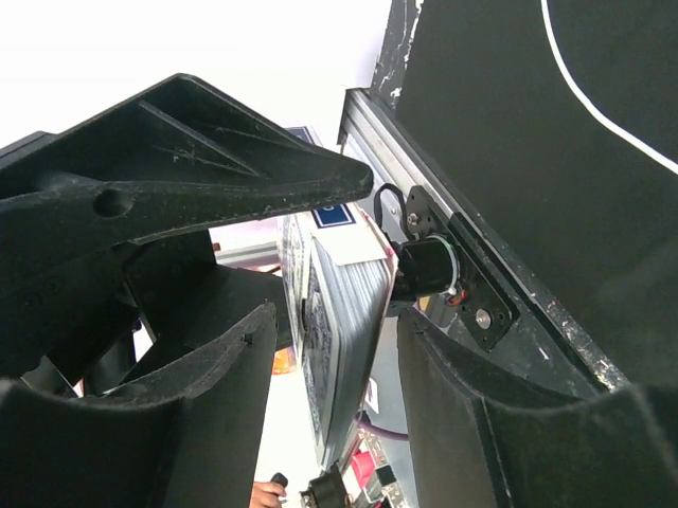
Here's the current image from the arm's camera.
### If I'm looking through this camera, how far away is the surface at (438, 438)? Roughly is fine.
9 cm

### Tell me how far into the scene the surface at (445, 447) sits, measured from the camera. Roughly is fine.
8 cm

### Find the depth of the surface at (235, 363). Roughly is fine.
9 cm

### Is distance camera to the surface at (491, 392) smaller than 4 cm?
No

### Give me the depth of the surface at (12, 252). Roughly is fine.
10 cm

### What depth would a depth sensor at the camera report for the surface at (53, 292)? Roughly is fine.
13 cm

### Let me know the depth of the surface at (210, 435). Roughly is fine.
7 cm

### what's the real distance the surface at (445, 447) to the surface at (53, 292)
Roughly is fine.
12 cm

